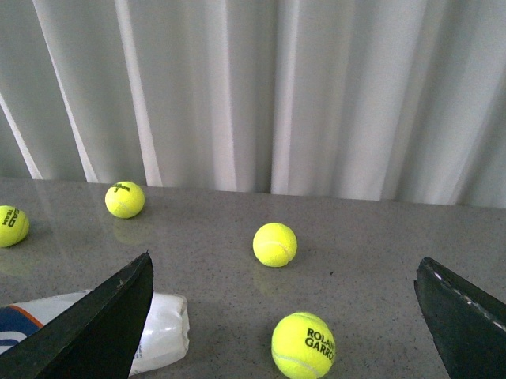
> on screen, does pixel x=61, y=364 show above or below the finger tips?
below
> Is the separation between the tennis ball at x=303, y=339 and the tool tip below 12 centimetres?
no
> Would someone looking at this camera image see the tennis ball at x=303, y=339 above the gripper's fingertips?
no
